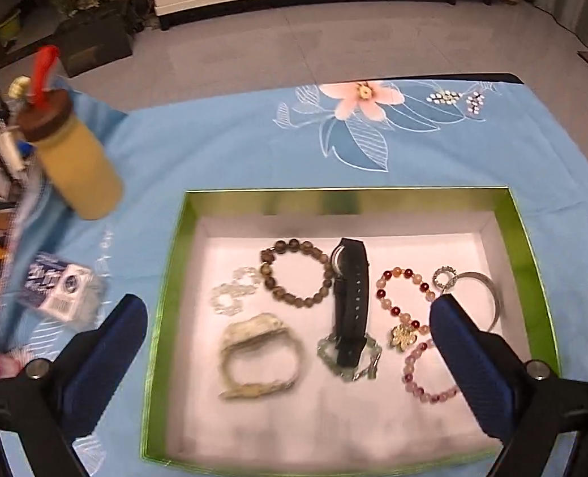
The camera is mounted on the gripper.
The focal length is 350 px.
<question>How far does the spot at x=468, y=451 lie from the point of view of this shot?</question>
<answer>Roughly 215 millimetres from the viewpoint.</answer>
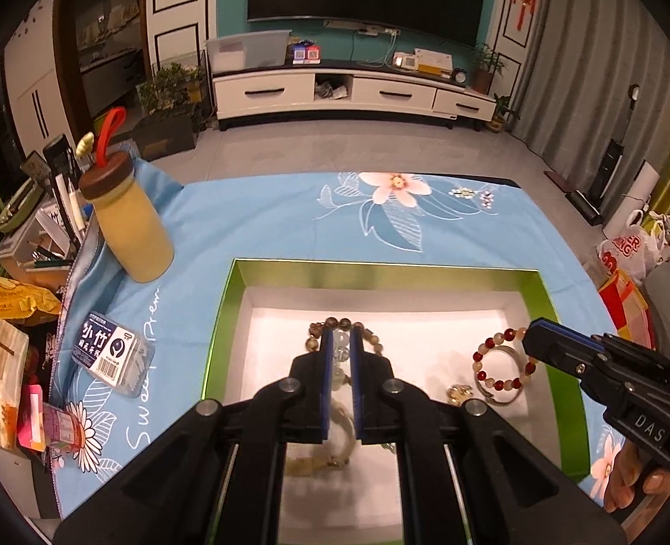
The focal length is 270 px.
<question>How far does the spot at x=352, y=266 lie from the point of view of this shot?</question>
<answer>Roughly 196 millimetres from the viewpoint.</answer>
